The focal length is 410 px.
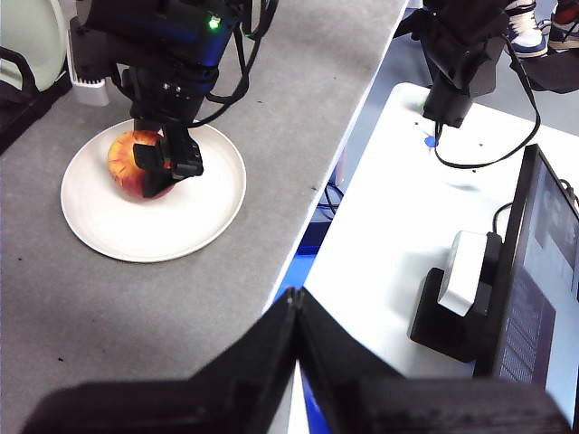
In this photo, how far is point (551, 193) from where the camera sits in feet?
1.316

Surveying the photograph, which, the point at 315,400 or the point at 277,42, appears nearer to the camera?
the point at 315,400

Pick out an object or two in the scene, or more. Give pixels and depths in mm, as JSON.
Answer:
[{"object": "apple", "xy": [128, 163], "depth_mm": 442}, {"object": "white desk", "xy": [389, 227], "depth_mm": 496}, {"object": "yellow plate", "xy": [209, 208], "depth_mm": 477}, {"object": "pale green plate", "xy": [27, 37], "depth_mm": 512}, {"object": "monitor", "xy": [543, 289], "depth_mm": 364}]

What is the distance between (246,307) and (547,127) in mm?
503

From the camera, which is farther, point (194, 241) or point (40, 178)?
point (40, 178)

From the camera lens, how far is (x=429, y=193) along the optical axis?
0.524m

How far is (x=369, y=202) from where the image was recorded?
1.675ft

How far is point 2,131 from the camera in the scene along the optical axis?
494 mm

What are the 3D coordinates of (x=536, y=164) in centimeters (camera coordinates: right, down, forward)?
(22.5, -5.0, 38.7)

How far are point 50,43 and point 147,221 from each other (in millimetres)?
257

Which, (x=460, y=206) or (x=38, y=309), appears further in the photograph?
(x=460, y=206)

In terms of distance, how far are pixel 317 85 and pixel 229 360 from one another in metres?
0.569

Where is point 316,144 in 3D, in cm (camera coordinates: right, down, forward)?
(2.7, -9.8, 54.8)

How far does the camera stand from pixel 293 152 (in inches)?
21.17

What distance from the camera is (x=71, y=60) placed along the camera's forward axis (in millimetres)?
341

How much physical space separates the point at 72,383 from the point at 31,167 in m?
0.267

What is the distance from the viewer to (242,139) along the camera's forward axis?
542 mm

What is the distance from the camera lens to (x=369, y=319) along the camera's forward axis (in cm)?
43.9
